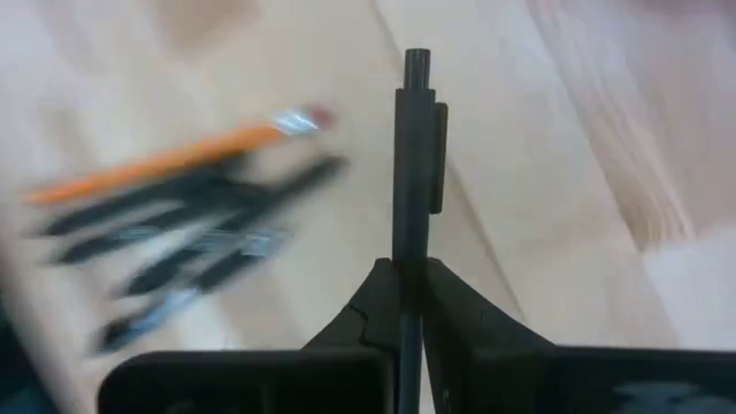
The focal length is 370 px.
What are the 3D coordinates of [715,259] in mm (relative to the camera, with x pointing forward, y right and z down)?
(121, 114, 16)

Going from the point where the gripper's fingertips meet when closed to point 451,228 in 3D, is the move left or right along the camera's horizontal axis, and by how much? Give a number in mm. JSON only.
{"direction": "right", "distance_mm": 22}

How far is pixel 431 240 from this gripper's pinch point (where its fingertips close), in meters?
0.042

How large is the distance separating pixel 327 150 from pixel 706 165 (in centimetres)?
13.0

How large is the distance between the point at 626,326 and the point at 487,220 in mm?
62

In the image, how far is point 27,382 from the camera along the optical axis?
0.806ft

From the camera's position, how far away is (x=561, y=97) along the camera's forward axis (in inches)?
4.95

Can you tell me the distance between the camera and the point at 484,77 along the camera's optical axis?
0.132m

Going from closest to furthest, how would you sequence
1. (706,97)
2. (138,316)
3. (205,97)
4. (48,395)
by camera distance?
(706,97)
(205,97)
(138,316)
(48,395)

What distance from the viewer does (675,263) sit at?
12.5cm

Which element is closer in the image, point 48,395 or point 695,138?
point 695,138

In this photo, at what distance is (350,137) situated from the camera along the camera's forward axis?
5.92 inches

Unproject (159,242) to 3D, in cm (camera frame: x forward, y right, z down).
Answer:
(18.9, -10.7, 1.7)

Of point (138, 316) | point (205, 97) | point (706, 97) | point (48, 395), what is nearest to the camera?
point (706, 97)

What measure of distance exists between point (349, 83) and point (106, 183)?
140 millimetres

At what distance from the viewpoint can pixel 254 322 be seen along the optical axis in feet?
0.597

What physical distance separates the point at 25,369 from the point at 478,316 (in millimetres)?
313

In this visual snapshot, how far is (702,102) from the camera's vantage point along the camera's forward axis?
0.115m

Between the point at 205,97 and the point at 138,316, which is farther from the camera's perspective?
the point at 138,316

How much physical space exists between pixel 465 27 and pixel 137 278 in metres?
0.200

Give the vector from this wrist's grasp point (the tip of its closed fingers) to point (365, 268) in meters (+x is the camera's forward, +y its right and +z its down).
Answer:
(0.050, -0.012, 0.007)

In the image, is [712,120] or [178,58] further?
[178,58]

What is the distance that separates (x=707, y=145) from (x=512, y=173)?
58 mm

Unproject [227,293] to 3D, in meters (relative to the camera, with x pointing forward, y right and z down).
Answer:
(0.183, -0.070, 0.042)

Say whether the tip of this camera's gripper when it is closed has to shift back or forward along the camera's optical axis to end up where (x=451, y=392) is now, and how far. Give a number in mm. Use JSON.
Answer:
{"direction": "back", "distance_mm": 44}

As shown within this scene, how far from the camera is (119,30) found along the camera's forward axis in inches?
6.84

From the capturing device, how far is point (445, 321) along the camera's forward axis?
69 millimetres
